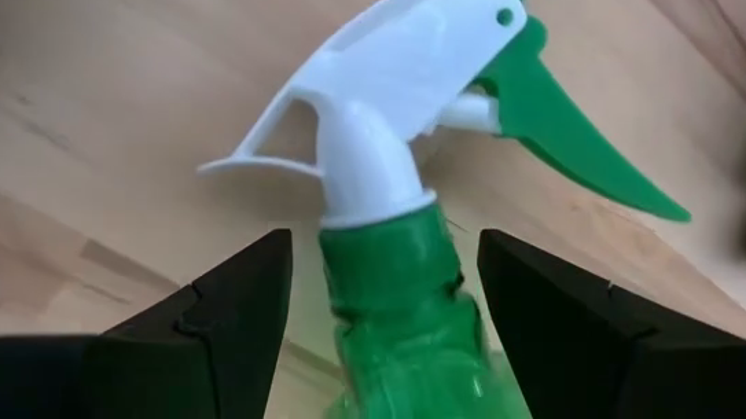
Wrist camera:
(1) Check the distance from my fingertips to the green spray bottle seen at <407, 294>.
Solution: About 2.0 centimetres
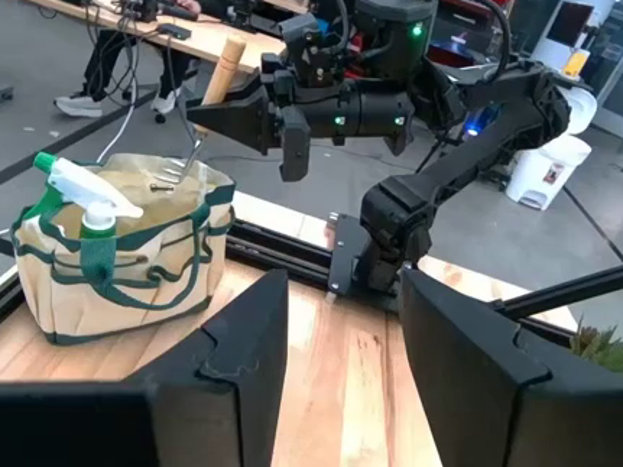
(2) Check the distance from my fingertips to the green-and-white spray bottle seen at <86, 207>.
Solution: About 34.7 centimetres
